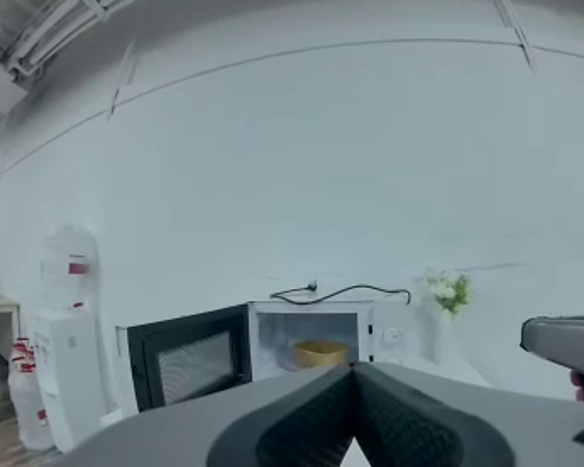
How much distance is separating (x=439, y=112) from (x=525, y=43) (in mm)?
748

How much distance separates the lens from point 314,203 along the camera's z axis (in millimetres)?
1048

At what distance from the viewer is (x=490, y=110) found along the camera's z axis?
83.2 centimetres

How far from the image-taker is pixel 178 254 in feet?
4.140

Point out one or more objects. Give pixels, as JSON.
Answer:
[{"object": "container", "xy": [317, 351]}]

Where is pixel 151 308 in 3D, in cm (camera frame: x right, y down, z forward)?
(-74.1, 38.5, 129.0)

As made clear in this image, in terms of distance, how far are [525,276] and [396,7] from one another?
1540mm

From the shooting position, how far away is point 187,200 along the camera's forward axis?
1.287m

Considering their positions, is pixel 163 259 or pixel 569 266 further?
pixel 163 259

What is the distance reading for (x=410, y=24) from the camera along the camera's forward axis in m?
1.018

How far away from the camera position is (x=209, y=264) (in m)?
1.189

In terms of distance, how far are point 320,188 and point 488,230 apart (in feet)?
2.296

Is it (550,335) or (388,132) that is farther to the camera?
(388,132)

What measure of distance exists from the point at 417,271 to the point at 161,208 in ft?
4.195

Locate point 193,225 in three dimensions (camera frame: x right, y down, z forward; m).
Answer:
(-0.476, -0.036, 1.249)

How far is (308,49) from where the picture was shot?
3.893 ft

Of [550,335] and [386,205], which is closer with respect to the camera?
[550,335]

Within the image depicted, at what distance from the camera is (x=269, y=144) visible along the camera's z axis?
3.821 ft
